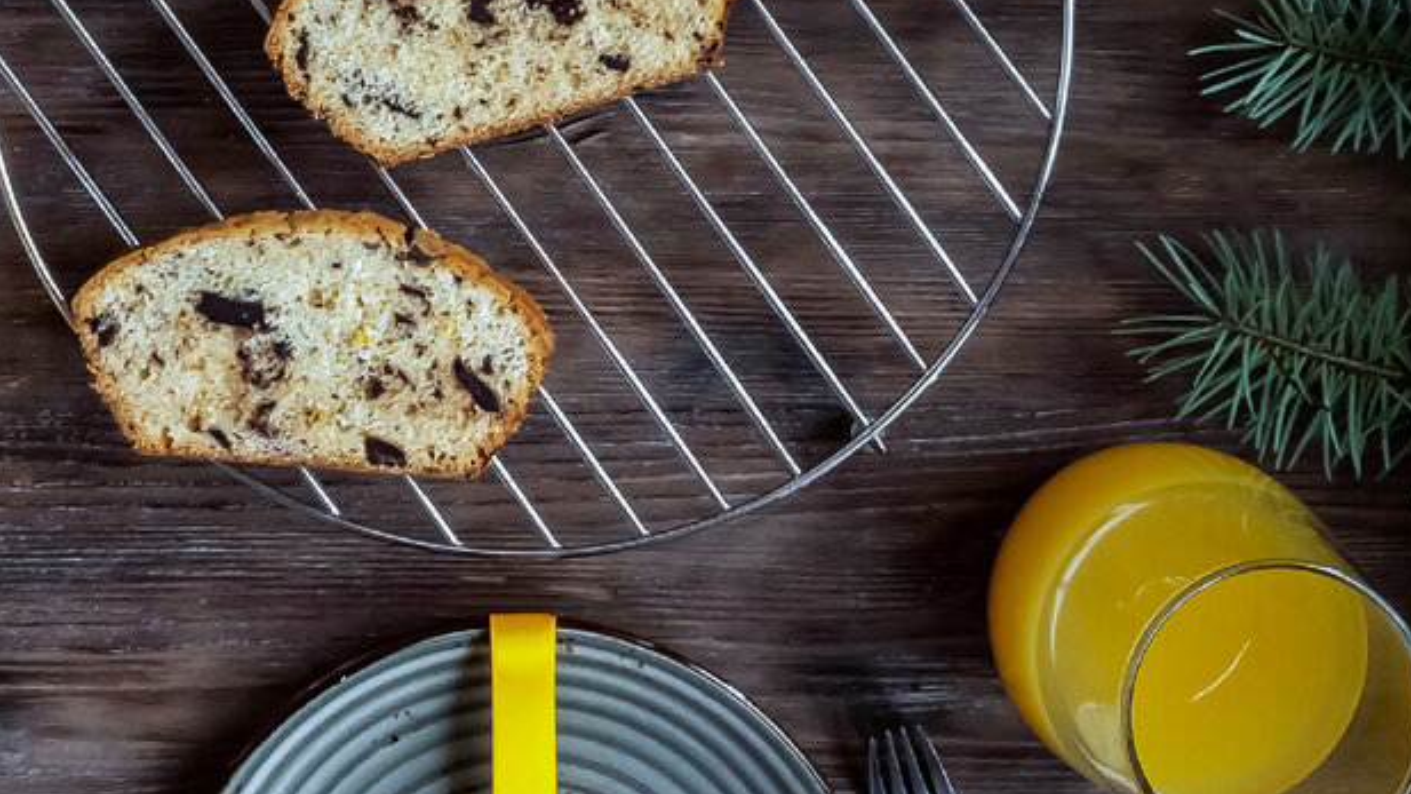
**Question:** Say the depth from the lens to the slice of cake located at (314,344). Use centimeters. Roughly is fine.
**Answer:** 63

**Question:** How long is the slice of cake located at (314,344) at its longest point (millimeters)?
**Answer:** 118

